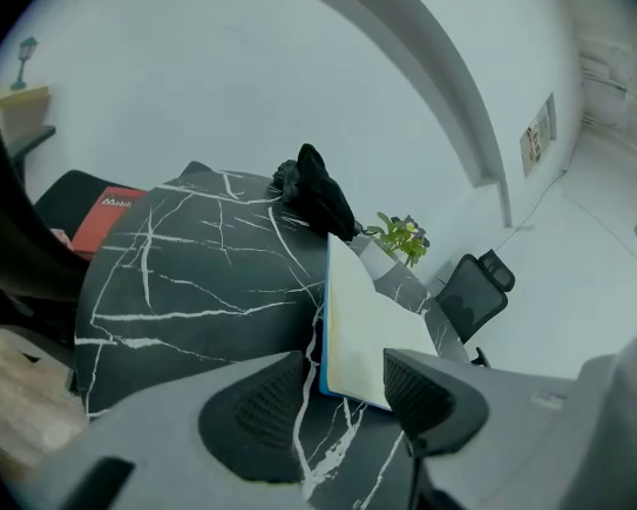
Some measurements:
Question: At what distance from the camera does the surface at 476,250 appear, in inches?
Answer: Depth: 44.9 in.

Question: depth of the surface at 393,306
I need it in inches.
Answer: It's about 11.8 in away.

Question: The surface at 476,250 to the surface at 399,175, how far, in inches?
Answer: About 42.0 in.

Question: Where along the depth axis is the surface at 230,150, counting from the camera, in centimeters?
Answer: 54.7 cm or so.

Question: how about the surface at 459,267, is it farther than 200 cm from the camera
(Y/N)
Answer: N

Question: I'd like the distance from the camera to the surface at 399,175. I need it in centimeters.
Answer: That's 74.1 cm.

